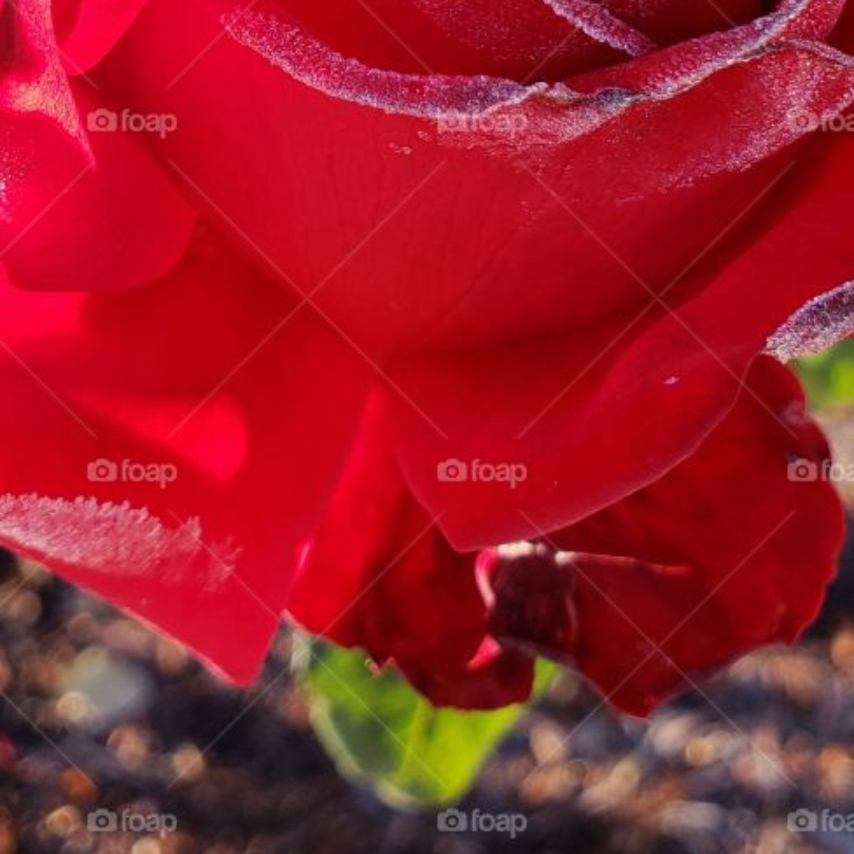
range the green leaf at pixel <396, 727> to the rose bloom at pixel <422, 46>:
9.7 centimeters.
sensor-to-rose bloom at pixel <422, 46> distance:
16.7 centimeters.
